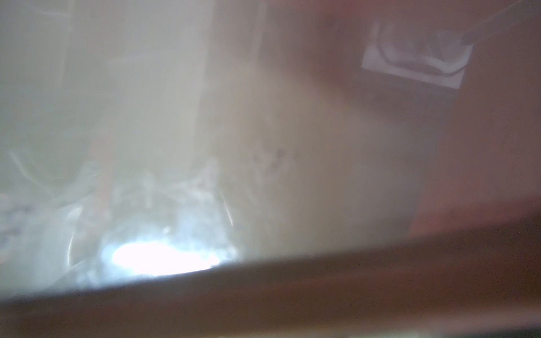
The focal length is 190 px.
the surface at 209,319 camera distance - 8.3 cm
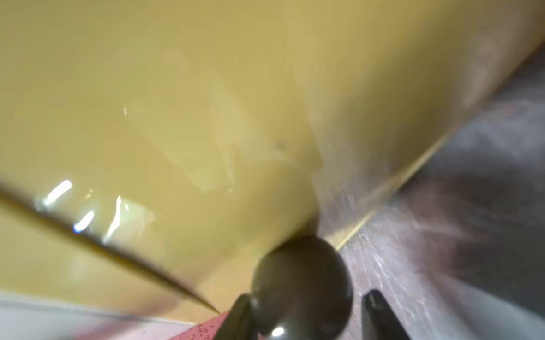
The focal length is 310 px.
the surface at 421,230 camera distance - 8.8 cm
